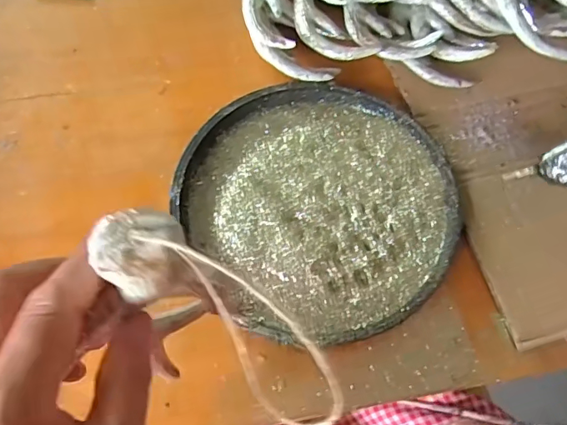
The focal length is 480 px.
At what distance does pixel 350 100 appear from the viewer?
45.2 cm

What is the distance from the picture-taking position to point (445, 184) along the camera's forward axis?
1.319 ft

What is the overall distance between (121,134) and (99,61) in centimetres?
9.2

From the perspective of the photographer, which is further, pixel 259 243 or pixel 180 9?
pixel 180 9

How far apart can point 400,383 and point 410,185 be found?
163 millimetres

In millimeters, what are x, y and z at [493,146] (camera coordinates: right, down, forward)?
(192, -61, 428)

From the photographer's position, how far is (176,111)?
45.9 centimetres

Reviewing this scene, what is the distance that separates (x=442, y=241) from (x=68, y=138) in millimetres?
336

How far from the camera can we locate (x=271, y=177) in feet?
1.363

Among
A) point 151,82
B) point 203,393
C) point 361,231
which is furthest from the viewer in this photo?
point 151,82

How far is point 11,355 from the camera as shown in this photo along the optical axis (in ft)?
0.543

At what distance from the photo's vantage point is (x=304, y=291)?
375mm

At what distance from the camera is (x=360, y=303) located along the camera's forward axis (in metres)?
0.371

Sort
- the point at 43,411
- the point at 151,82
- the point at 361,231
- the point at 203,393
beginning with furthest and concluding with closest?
1. the point at 151,82
2. the point at 361,231
3. the point at 203,393
4. the point at 43,411

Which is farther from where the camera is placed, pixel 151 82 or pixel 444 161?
pixel 151 82

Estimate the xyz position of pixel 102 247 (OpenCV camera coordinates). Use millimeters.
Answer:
(-63, 12, 173)

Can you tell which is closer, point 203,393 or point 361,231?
point 203,393

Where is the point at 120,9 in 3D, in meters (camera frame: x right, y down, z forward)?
(-0.169, -0.212, 0.515)

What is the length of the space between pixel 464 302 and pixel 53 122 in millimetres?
390

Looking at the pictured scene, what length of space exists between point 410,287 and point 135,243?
256 millimetres

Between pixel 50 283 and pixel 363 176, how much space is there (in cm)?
28.9

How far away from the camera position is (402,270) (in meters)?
0.381

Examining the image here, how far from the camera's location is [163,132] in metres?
0.448
